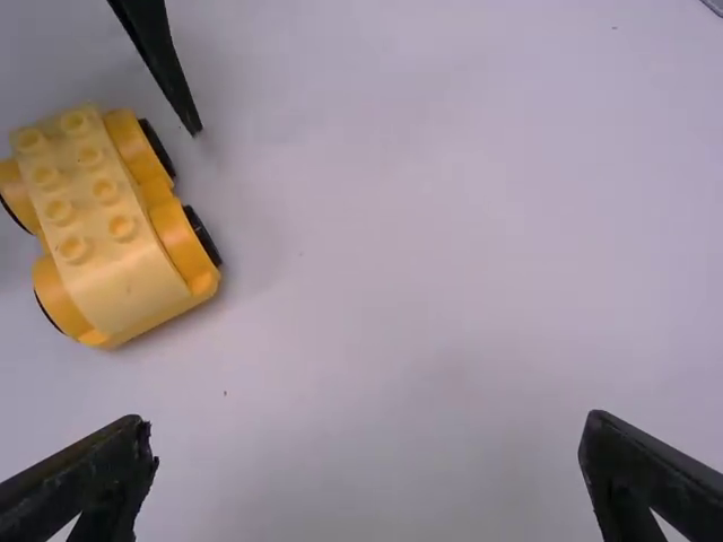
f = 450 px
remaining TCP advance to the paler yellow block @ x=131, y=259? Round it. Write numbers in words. six centimetres
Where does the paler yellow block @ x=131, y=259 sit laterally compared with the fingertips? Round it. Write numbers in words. eight centimetres left
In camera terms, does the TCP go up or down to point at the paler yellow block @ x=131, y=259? up
